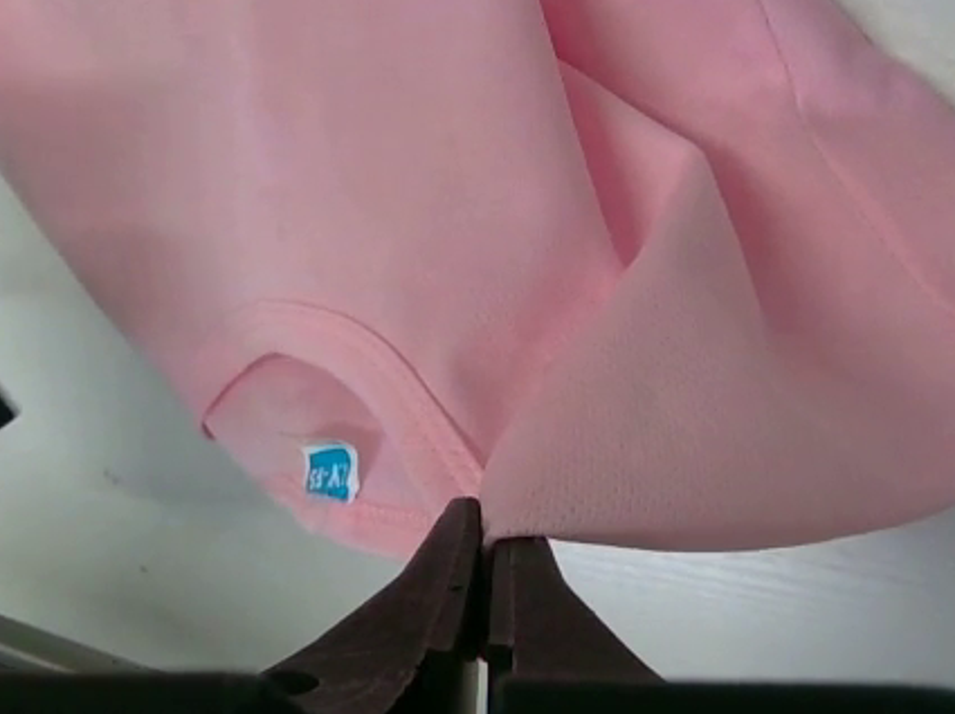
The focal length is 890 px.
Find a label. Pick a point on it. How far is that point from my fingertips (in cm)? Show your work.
Where the fingertips would meet: pixel (493, 524), depth ≈ 14.9 cm
Label: pixel (331, 468), depth ≈ 24.5 cm
Ahead = object depth - fingertip depth = 24.5 - 14.9 = 9.6 cm
Right of the fingertips ≈ -4.9 cm
Down from the fingertips ≈ -0.3 cm
Distance = √(ahead² + right² + down²) = √(9.6² + (-4.9)² + (-0.3)²) = 10.8 cm
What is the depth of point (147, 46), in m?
0.25
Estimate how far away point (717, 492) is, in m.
0.17
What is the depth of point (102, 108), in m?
0.27
